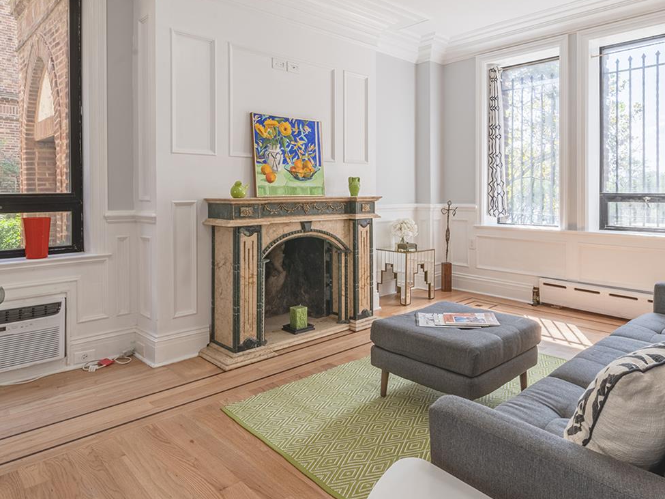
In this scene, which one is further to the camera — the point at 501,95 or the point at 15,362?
the point at 501,95

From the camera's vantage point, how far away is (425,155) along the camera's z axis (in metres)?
5.56

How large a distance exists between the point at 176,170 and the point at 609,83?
4.00 m

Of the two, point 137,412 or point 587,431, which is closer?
point 587,431

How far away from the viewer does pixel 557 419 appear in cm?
174

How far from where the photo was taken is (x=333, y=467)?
7.54 ft

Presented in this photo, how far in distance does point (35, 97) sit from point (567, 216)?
4.51 metres

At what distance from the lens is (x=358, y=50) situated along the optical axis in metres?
4.54

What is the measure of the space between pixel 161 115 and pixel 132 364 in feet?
5.70

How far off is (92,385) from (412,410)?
6.56ft

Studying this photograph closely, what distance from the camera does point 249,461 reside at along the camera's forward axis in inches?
94.3

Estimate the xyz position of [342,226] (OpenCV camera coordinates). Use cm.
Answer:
(13, -23, 424)

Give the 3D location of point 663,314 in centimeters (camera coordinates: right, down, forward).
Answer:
(213, 41, 291)

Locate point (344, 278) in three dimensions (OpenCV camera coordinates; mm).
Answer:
(148, 229, 4341)

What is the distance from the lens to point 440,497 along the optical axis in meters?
1.15

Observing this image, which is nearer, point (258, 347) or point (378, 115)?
point (258, 347)

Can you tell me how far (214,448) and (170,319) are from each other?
1.36 metres

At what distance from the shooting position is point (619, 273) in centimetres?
417

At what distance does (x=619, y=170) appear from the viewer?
14.1ft

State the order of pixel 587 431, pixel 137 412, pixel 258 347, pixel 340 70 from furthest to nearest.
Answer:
pixel 340 70
pixel 258 347
pixel 137 412
pixel 587 431

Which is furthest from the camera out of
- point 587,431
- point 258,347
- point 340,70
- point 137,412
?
point 340,70

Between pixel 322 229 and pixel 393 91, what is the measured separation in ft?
7.00

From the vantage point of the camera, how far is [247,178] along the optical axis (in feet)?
13.0
